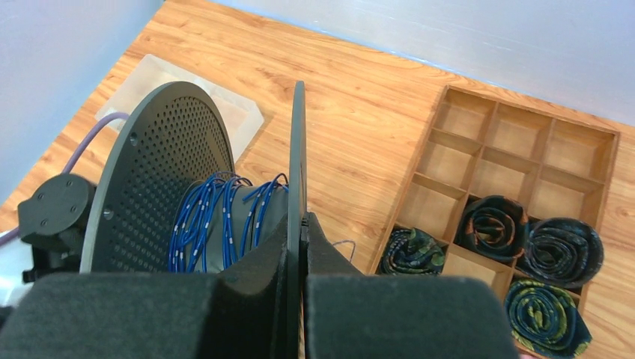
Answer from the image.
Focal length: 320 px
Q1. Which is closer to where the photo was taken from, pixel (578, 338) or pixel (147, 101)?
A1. Pixel (147, 101)

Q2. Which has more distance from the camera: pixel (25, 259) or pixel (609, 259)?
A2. Pixel (609, 259)

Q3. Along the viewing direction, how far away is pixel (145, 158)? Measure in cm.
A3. Approximately 12.9 centimeters

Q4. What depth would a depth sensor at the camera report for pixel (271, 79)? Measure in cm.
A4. Approximately 66.4 centimeters

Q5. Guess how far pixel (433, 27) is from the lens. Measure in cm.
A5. Approximately 54.1 centimeters

